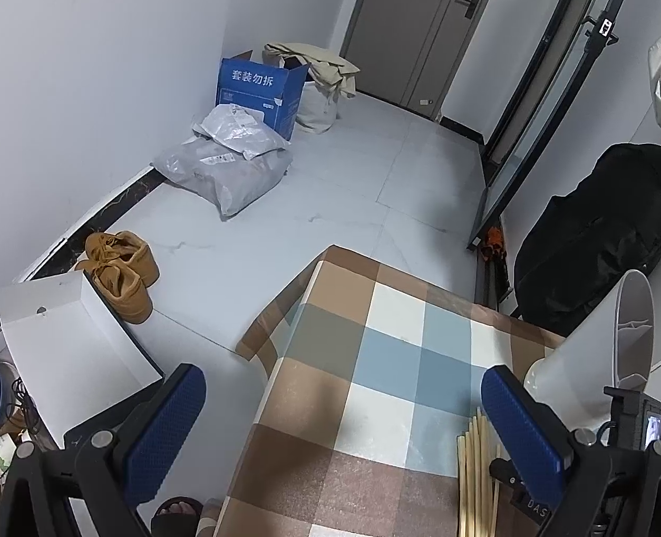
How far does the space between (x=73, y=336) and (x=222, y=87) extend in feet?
3.219

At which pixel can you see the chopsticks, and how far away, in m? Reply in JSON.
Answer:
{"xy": [472, 499], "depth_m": 0.208}

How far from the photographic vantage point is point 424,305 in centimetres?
34.9

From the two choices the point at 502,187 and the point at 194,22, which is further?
the point at 502,187

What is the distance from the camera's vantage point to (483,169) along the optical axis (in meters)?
1.836

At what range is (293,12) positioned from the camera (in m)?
1.275

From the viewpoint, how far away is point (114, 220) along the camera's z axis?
0.827 metres

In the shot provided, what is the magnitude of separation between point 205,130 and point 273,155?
26.7cm

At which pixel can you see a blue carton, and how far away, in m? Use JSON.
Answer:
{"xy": [259, 88], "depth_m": 1.041}

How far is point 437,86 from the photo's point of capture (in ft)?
6.661

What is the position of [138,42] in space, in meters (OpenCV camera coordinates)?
(-0.511, -0.598, 0.587)

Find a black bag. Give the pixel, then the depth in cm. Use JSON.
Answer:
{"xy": [601, 235], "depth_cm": 42.0}

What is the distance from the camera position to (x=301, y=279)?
1.326 ft

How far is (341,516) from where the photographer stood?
0.186 m

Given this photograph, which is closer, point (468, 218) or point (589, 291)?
point (589, 291)

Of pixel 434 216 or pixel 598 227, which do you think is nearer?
pixel 598 227

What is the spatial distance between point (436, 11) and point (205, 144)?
1876 millimetres

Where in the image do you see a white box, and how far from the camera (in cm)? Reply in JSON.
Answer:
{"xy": [69, 341], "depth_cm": 55.3}

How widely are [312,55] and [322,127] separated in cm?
37.7

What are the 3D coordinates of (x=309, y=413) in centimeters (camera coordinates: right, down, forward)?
(-1.7, 11.4, 23.8)

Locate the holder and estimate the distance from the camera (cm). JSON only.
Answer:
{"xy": [601, 341], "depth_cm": 20.0}

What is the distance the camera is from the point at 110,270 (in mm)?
628
